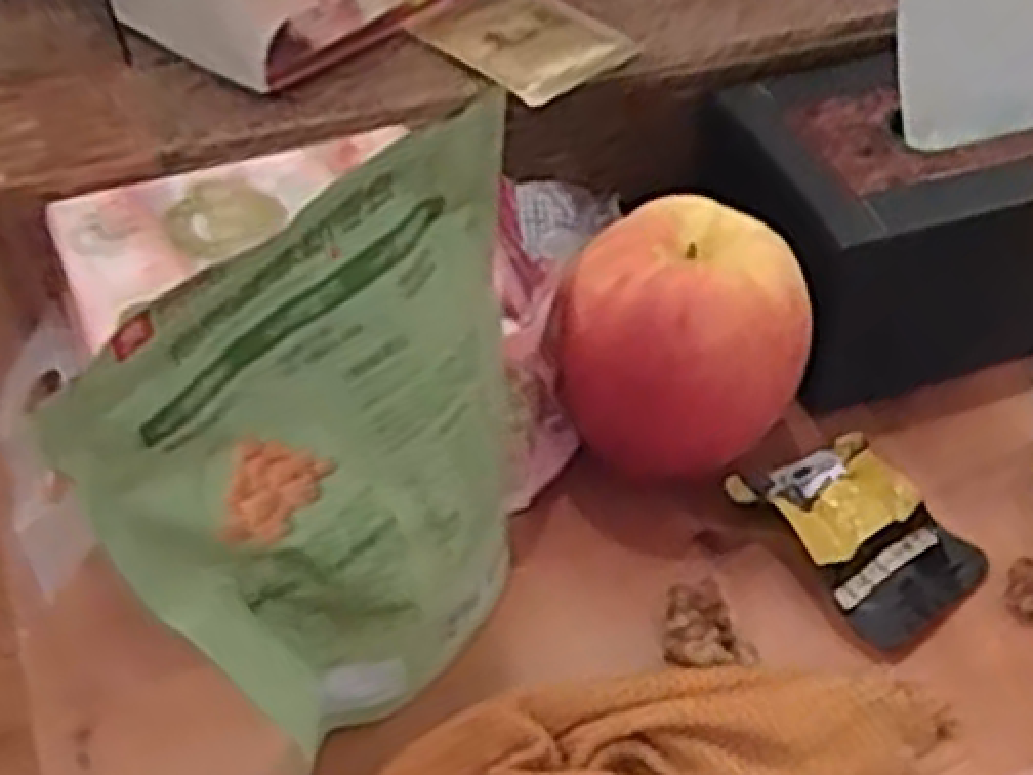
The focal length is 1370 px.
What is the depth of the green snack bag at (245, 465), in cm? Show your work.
Endpoints: (38, 449), (504, 134)
Actual size ≈ 16.7 cm
Size in the image = √((504 - 38)² + (449 - 134)²) = 562 px
Distance = focal length × actual size / size in the image = 1370 × 16.7 / 562 = 40.7 cm
